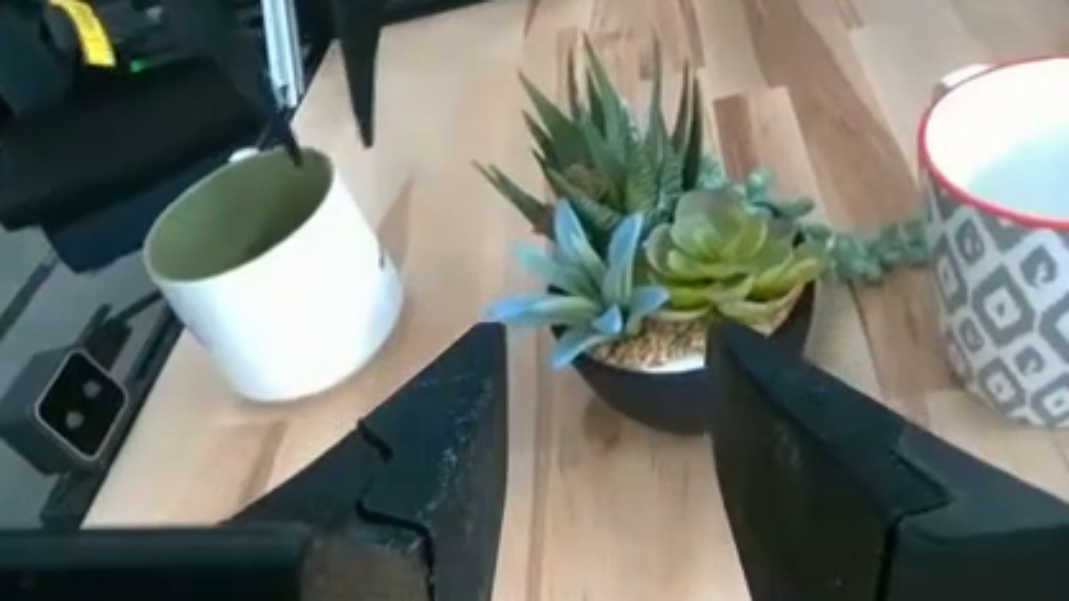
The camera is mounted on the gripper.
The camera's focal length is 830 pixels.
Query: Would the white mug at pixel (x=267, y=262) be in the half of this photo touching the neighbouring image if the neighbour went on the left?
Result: yes
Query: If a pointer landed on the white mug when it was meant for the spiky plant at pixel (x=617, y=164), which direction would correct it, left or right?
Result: right
